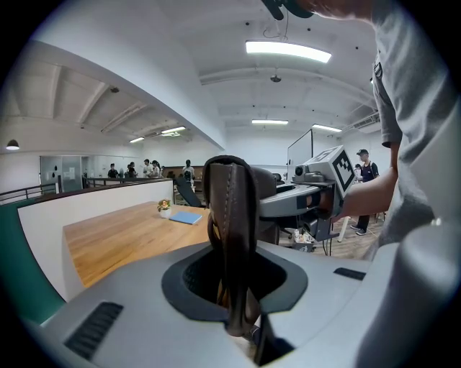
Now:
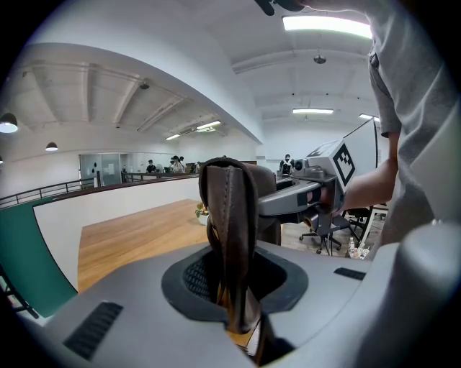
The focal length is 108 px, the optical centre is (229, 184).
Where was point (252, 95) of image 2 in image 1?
[216, 104]
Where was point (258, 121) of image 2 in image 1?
[221, 129]
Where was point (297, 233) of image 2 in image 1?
hidden
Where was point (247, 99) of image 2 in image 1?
[211, 109]
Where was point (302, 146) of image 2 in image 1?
[259, 153]
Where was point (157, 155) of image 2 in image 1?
[119, 159]
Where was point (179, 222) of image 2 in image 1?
[145, 217]
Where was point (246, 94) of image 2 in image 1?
[211, 104]
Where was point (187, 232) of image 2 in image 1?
[152, 223]
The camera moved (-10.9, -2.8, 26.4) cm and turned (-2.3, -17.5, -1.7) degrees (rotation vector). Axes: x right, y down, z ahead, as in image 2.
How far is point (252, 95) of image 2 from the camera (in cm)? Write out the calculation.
In image 1: (216, 104)
Lens distortion: too large to triangulate
Depth ≈ 291.3 cm
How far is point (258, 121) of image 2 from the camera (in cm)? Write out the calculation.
In image 1: (221, 129)
Lens distortion: too large to triangulate
Depth ≈ 362.4 cm
